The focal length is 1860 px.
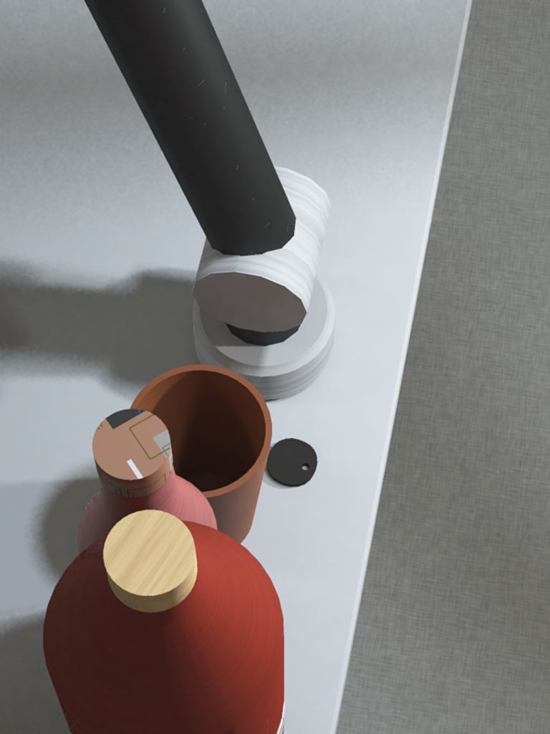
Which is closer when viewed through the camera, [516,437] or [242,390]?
[242,390]

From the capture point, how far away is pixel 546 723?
66.36 inches

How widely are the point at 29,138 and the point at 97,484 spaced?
218 millimetres

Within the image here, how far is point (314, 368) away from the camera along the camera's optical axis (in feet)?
3.171

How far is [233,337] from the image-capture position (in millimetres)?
956

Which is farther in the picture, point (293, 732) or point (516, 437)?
point (516, 437)

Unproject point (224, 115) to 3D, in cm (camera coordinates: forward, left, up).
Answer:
(79.5, 2.2, 10.7)

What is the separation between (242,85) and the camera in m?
1.070

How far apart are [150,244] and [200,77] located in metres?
0.261

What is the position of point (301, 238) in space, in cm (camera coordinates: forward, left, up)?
(89.0, -1.3, 6.1)

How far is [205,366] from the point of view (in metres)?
0.875

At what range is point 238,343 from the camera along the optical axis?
95.5 centimetres

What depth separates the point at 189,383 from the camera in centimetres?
88.3

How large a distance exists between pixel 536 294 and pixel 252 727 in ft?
4.107

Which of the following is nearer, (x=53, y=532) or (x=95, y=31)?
(x=53, y=532)

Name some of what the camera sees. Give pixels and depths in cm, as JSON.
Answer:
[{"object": "bottle", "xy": [166, 634], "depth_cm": 62.7}, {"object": "cup", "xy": [215, 437], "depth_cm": 92.5}]

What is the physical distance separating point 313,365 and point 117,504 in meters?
0.249

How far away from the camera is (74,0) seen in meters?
1.099
